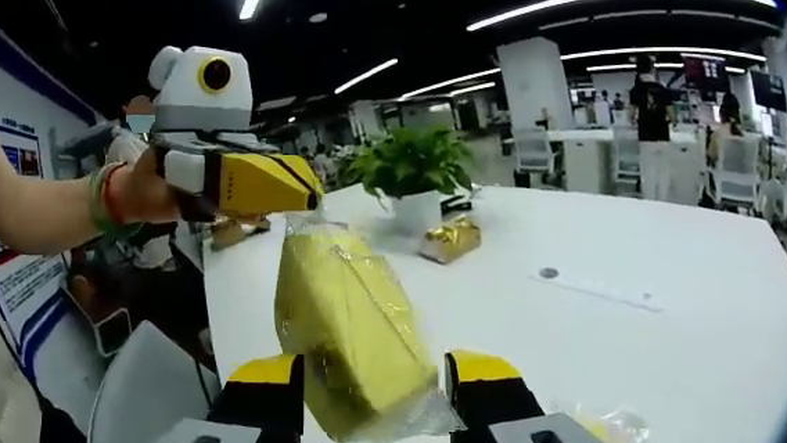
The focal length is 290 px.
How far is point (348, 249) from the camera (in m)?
0.126
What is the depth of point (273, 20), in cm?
287.9
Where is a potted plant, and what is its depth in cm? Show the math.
Pixel: (413, 166)
Opposite edges: (389, 196), (457, 136)
Span in pixels = √((457 - 389)² + (196 - 136)²) = 91 px
True span ≈ 26.7 cm
Depth = focal length · true span / span in pixels = 290 · 26.7 / 91 = 85.1 cm
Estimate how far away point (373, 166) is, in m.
0.843
